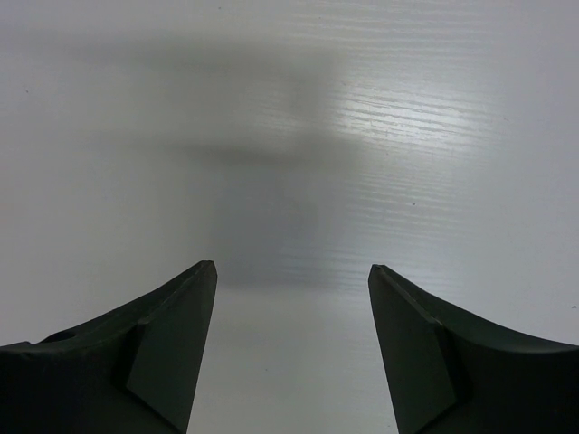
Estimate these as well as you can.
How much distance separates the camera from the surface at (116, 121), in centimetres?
Around 20.9 cm.
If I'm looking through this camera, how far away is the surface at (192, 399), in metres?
It's 0.118 m away.
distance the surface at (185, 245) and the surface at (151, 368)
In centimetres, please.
That's roughly 15.1 cm.
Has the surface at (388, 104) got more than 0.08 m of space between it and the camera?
Yes.
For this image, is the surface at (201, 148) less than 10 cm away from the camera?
No.
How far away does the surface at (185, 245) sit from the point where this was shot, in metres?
It's roughly 0.230 m from the lens.
